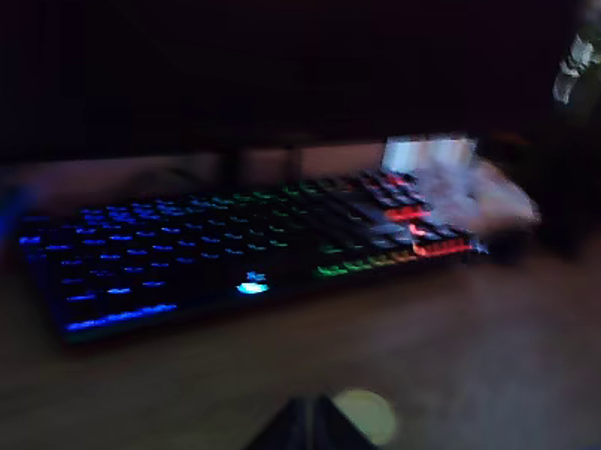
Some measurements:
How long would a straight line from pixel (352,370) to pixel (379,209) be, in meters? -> 0.185
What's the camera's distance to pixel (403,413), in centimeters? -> 41.5
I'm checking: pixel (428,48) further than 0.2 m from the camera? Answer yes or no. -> Yes
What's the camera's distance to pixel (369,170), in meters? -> 0.642
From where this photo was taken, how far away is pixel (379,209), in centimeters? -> 59.2
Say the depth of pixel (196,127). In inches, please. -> 18.1
